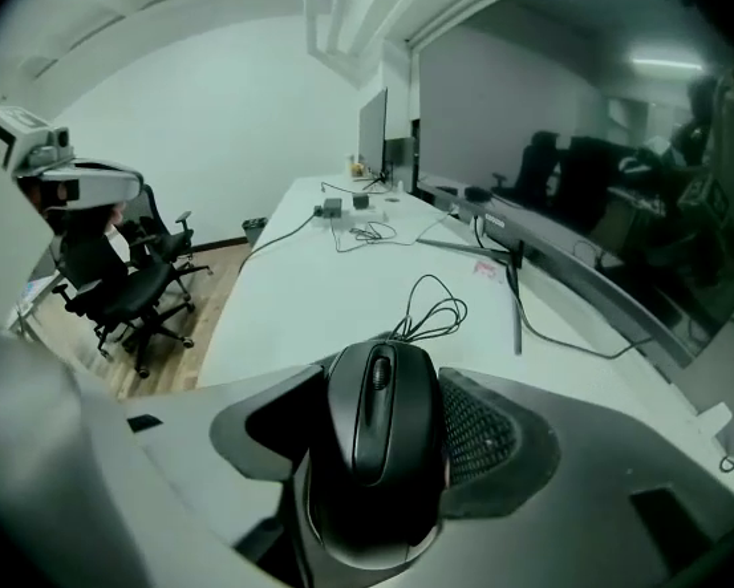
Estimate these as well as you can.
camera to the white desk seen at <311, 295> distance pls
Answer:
331 mm
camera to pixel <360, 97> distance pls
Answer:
1471 mm
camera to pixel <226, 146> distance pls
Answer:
1585 mm
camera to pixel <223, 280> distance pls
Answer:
1750 mm
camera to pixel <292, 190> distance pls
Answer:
1094 mm
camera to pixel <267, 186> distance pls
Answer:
1971 mm
